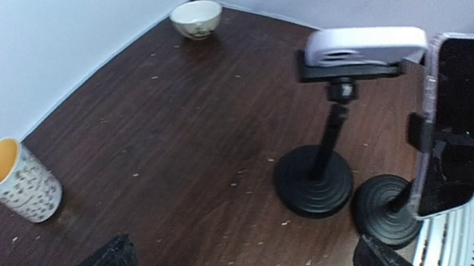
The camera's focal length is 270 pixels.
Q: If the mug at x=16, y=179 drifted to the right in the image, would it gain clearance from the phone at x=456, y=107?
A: no
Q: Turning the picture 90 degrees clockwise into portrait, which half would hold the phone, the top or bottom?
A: bottom
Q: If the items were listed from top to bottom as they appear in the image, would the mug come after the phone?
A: yes
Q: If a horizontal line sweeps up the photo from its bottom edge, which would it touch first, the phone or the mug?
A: the mug
